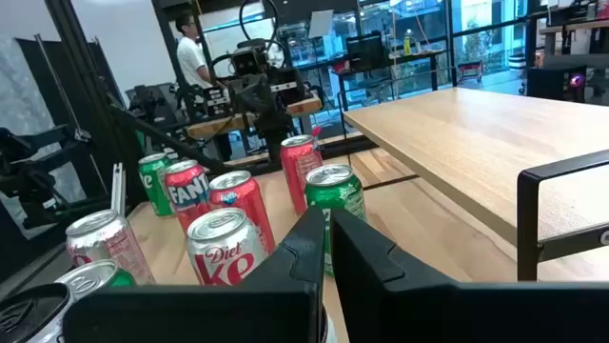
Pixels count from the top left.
If a photographer sorted just the red can at (301,156) and the tall can at (226,252) into near and far layers, would the red can at (301,156) go in the background or the foreground? The background.
Using a camera frame where z increases straight out from the lens, is the z value of the tall can at (226,252) larger than that of the red can at (301,156)? No.
